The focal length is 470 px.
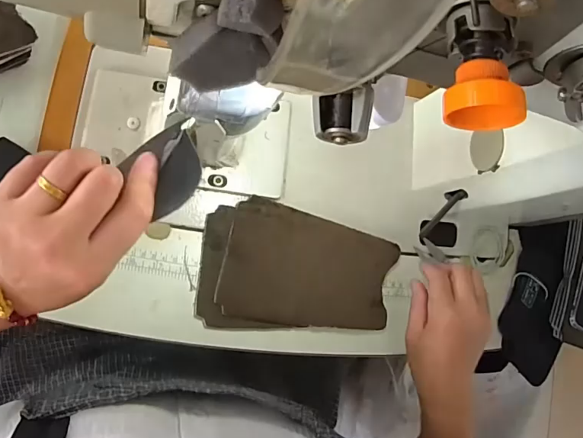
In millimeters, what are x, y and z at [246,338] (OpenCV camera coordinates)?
(-39, 114, 435)

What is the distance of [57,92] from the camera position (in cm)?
40.9

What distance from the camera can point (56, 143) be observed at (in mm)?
405

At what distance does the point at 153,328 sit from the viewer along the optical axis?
0.412 m

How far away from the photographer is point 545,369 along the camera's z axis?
543 mm

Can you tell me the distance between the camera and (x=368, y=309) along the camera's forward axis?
1.555 ft

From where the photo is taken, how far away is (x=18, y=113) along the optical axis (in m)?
0.399

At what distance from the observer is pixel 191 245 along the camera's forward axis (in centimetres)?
43.9

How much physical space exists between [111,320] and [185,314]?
0.069 meters

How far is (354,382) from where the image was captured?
3.485ft

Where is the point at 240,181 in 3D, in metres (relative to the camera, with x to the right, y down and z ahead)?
(-0.049, -0.037, 0.451)

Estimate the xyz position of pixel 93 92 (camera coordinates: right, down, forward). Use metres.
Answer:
(-0.193, -0.121, 0.418)

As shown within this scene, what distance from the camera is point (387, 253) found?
488 mm
